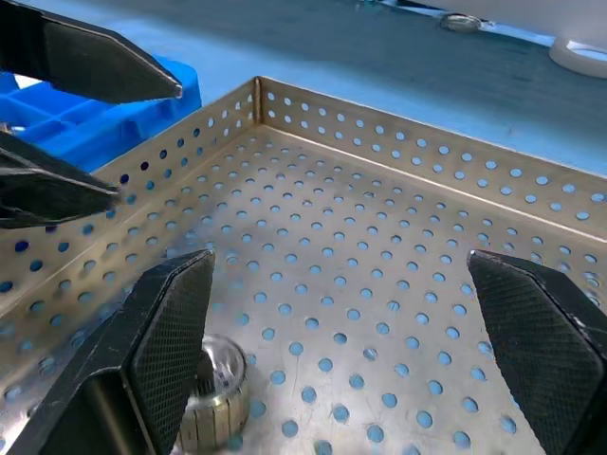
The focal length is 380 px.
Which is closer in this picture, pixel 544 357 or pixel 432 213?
pixel 544 357

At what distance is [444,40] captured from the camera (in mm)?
463

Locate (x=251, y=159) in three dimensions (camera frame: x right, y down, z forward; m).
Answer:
(-0.033, -0.049, 0.268)

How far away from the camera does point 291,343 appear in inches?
6.65

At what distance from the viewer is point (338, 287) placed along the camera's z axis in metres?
0.193

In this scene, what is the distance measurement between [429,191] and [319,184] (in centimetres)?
7.6

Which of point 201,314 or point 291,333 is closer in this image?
point 201,314

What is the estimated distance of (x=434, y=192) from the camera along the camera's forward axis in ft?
0.832

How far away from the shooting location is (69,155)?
174 millimetres

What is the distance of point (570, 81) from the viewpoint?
1.279ft

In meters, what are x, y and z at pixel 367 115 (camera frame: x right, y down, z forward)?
(0.048, -0.077, 0.256)

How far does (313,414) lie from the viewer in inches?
5.80

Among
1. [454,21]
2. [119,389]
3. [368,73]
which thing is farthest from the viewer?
[454,21]

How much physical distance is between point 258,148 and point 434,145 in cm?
12.5

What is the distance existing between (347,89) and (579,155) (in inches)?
7.91

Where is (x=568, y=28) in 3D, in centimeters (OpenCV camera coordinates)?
(31.5, -23.1, 42.7)

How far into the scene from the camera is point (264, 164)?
266 mm

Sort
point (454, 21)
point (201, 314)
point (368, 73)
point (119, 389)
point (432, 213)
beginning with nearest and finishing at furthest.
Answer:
1. point (119, 389)
2. point (201, 314)
3. point (432, 213)
4. point (368, 73)
5. point (454, 21)

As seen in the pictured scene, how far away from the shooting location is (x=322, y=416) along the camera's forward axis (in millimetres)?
147

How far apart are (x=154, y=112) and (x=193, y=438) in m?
0.167

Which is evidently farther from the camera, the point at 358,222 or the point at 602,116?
the point at 602,116

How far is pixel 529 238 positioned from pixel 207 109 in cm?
21.8

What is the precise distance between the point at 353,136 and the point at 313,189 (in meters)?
0.055
